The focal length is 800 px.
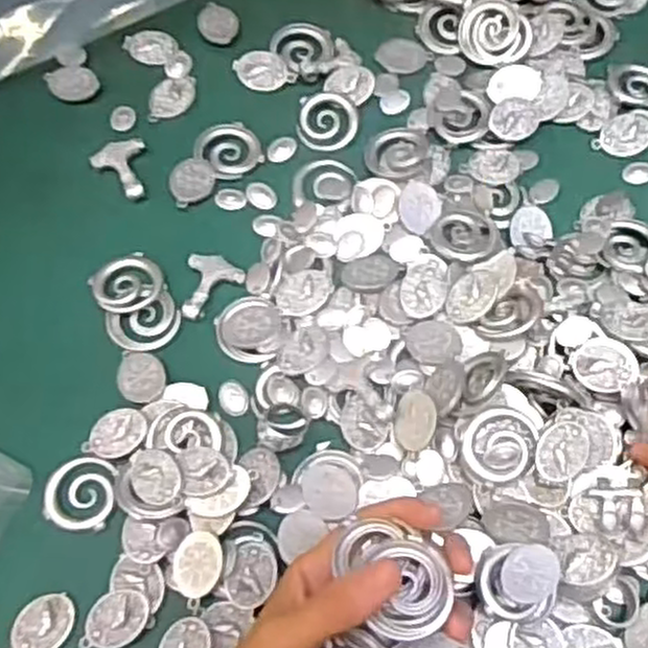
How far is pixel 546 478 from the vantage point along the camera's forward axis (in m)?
0.379

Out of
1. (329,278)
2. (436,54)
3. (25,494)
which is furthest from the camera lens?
(436,54)

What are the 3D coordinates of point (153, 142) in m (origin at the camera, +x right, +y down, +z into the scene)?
(-0.101, -0.107, 0.503)

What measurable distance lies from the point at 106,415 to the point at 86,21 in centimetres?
24.2

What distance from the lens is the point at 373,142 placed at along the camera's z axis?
0.495m

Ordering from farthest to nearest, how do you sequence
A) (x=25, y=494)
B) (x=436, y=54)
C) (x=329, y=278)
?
(x=436, y=54) → (x=329, y=278) → (x=25, y=494)

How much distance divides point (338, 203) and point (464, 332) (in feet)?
0.364

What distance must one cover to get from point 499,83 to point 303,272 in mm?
171

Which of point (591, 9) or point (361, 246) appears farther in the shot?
point (591, 9)

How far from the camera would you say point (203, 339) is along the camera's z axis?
0.447 metres

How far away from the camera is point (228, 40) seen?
536 mm

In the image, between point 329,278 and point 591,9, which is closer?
point 329,278

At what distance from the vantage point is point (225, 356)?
441 millimetres

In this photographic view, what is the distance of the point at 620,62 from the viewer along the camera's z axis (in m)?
0.513

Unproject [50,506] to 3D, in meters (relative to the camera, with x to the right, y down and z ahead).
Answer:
(-0.137, 0.093, 0.410)

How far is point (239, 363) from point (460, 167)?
0.577 ft

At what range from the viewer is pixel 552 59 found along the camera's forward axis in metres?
0.513

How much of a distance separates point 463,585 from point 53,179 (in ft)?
1.093

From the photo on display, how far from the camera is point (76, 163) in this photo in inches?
19.80

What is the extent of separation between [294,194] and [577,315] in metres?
0.179

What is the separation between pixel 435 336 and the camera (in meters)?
0.431

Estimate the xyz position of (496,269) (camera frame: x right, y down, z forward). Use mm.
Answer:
(94, -29, 434)
